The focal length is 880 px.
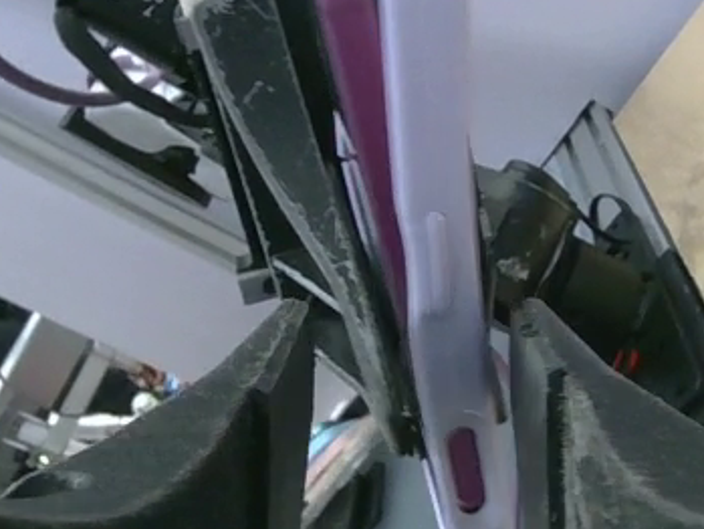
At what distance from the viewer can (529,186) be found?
1.564ft

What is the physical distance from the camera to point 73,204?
935 millimetres

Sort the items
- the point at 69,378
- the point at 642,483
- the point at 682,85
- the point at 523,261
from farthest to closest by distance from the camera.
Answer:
the point at 69,378, the point at 682,85, the point at 523,261, the point at 642,483

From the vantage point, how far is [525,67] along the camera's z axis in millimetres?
754

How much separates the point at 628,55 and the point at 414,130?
67.4cm

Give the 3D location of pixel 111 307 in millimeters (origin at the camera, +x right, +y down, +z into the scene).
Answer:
(-281, 50, 1064)

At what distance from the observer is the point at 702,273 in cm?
50.4

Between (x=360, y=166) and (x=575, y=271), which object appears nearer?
(x=360, y=166)

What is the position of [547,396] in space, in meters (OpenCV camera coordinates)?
(0.023, 0.015, 0.102)

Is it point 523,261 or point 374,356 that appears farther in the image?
point 523,261

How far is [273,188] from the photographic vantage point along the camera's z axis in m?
0.220

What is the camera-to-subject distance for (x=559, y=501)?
9.3 centimetres

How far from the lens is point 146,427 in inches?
3.71

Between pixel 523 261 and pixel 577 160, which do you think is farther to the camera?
pixel 577 160

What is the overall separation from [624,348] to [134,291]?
0.654m

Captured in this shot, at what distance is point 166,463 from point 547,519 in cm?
4.6

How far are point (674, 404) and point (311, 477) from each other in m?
0.432

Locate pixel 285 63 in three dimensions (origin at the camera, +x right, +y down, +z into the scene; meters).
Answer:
(-0.016, -0.050, 0.220)

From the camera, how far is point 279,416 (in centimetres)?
10.6

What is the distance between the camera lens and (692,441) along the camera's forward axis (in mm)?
84

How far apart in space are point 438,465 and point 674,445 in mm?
70

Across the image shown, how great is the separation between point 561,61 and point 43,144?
463 mm

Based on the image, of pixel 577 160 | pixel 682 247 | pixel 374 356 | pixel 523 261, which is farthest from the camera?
pixel 577 160
